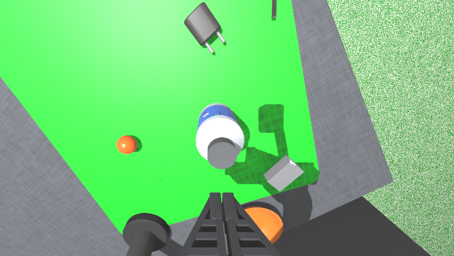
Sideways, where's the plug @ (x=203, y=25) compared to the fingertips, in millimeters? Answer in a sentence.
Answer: The horizontal offset in the image from the tool tip to the plug @ (x=203, y=25) is 10 millimeters left.
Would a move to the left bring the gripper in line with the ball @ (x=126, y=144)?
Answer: yes
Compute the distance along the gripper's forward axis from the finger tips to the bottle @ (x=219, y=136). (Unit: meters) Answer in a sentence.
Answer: The along-axis distance from the fingertips to the bottle @ (x=219, y=136) works out to 0.099 meters.
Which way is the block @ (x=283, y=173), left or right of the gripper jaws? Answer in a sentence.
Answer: In the photo, the block @ (x=283, y=173) is found to the right of the gripper.
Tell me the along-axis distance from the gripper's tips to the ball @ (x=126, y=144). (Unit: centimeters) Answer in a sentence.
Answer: The gripper's remaining advance to be level with the ball @ (x=126, y=144) is 17.8 centimeters.
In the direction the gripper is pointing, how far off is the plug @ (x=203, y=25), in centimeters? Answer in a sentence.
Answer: The axial distance from the jaws to the plug @ (x=203, y=25) is 18.9 centimeters.
